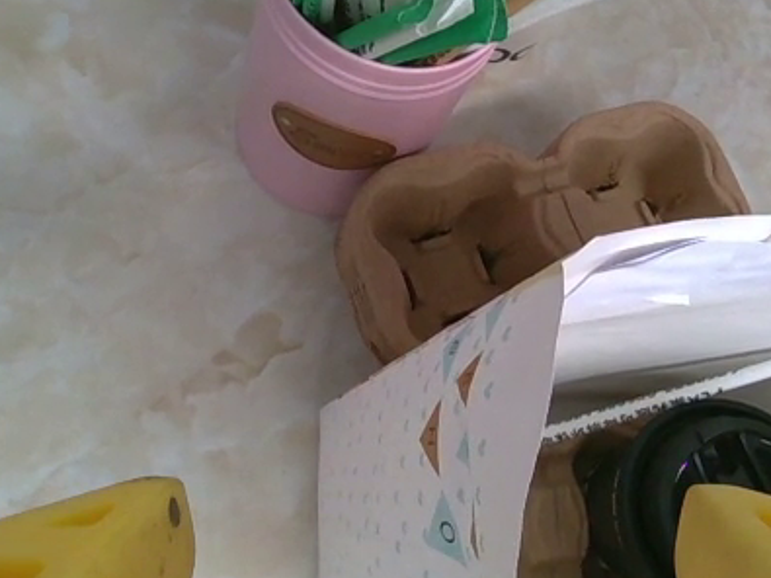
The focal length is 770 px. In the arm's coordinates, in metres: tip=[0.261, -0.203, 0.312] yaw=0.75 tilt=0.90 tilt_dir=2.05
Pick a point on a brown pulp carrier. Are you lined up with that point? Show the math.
Brown pulp carrier: pixel (483, 223)
Going straight down, the gripper lands at: (232, 547)
Gap right in the image ~ 0.107 m
Gap up in the image ~ 0.156 m
Image right, in the arm's axes = (cos(yaw), sin(yaw)) = (cos(0.75), sin(0.75)) = (0.732, 0.682)
Image up, in the arm's axes = (-sin(yaw), cos(yaw)) = (-0.682, 0.732)
Move = gap right * image right + gap up * image up = 0.107 * (0.732, 0.682) + 0.156 * (-0.682, 0.732) = (-0.028, 0.187) m
New position = tip + move = (0.261, -0.203) + (-0.028, 0.187) = (0.233, -0.016) m
Length of the move = sqrt((-0.028)**2 + 0.187**2) = 0.189 m
Lined up (within 0.02 m)? 0.189 >= 0.02, so no
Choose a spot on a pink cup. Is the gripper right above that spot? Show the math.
Pink cup: pixel (334, 135)
Going straight down, the gripper lands at: (232, 547)
Gap right in the image ~ 0.020 m
Gap up in the image ~ 0.168 m
Image right, in the arm's axes = (cos(yaw), sin(yaw)) = (cos(0.75), sin(0.75)) = (0.732, 0.682)
Image up, in the arm's axes = (-sin(yaw), cos(yaw)) = (-0.682, 0.732)
Move = gap right * image right + gap up * image up = 0.020 * (0.732, 0.682) + 0.168 * (-0.682, 0.732) = (-0.100, 0.137) m
New position = tip + move = (0.261, -0.203) + (-0.100, 0.137) = (0.161, -0.066) m
Length of the move = sqrt((-0.100)**2 + 0.137**2) = 0.170 m
Lined up (within 0.02 m)? 0.170 >= 0.02, so no
